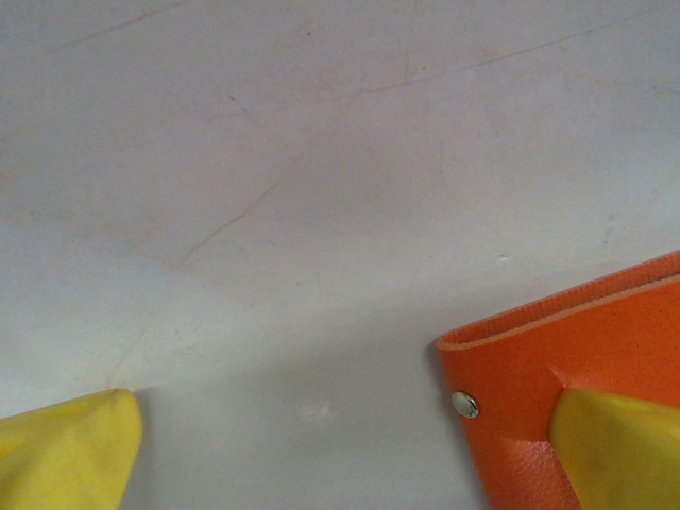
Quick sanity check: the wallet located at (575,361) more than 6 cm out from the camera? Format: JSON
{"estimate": true}
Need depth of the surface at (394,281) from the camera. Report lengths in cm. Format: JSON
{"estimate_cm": 9}
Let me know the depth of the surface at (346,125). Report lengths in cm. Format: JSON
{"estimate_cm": 9}
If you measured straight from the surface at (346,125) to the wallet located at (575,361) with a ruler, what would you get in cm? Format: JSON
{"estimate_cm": 7}
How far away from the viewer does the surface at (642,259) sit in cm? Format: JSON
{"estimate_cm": 10}
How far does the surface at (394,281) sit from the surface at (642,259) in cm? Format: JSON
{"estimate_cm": 6}
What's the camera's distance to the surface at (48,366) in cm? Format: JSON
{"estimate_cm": 10}
